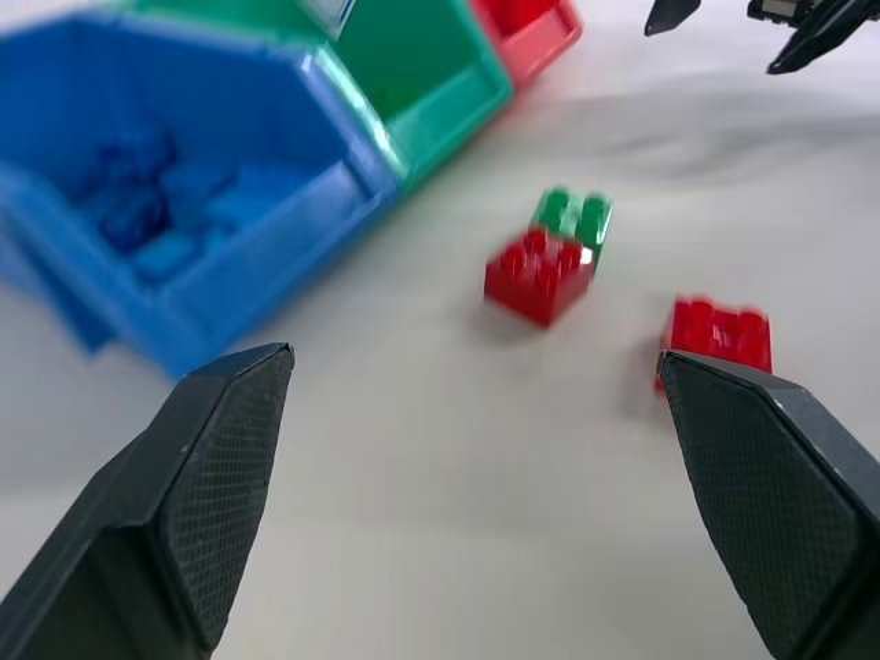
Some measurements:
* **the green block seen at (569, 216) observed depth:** 241 millimeters
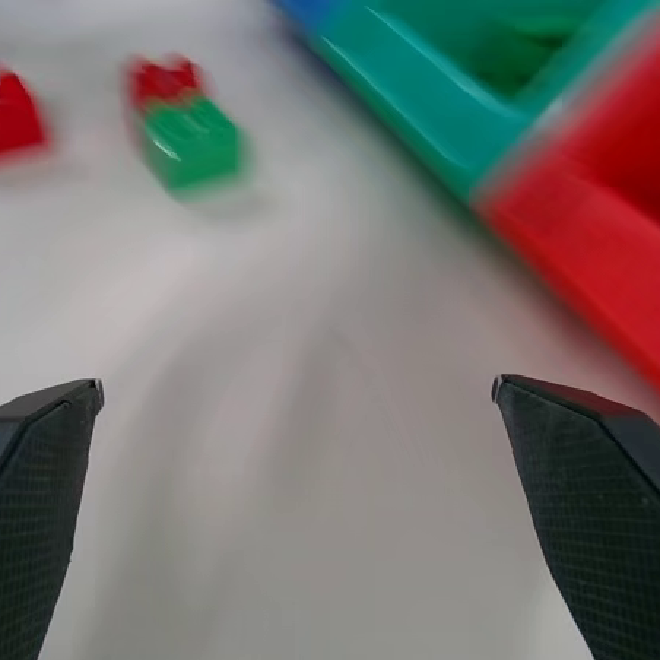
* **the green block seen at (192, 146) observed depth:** 216 millimeters
